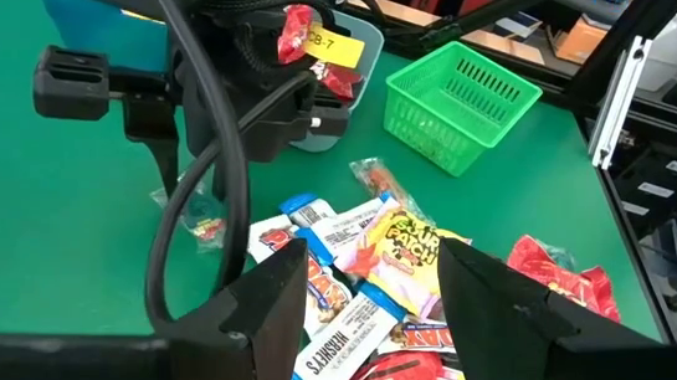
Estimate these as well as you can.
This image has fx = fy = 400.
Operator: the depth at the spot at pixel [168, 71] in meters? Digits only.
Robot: 0.223
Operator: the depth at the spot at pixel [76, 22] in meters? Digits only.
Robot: 0.329
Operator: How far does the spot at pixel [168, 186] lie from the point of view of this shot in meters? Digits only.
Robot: 0.264
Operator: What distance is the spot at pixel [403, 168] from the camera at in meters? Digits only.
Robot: 0.377
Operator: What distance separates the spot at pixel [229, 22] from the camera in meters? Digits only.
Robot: 0.190
